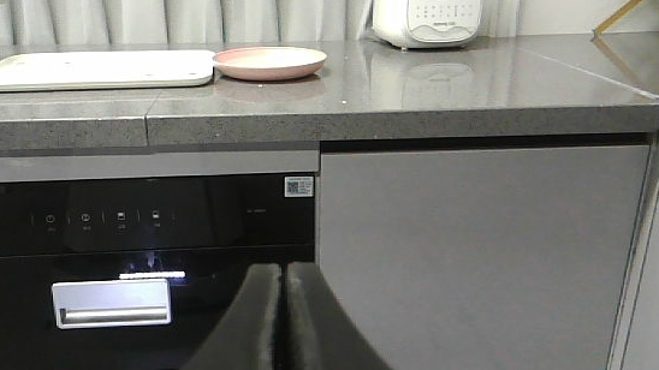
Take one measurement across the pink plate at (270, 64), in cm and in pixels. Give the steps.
True size ~ 17.7 cm
Edges: (214, 64), (322, 64)
Apparent size = 322 - 214 = 108 px
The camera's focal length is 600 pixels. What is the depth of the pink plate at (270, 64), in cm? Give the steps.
Depth = focal length * true size / apparent size = 600 * 17.7 / 108 = 98.3 cm
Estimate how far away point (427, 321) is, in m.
0.911
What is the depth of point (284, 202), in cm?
83.7
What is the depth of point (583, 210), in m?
0.857
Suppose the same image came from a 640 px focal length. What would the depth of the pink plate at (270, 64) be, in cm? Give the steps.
Depth = focal length * true size / apparent size = 640 * 17.7 / 108 = 104.9 cm
